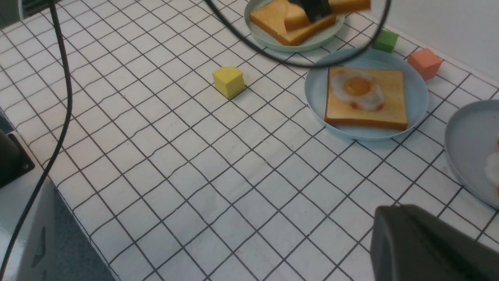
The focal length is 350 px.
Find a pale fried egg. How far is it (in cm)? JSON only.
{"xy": [356, 87], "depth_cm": 54.3}
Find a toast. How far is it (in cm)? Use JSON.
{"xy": [388, 118], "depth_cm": 51.4}
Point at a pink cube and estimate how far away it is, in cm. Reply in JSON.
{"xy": [423, 61], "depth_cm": 56.0}
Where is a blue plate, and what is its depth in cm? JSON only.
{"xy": [376, 59], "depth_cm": 60.0}
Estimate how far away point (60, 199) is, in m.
0.514
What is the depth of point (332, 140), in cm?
52.2
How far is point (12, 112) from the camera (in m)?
0.581
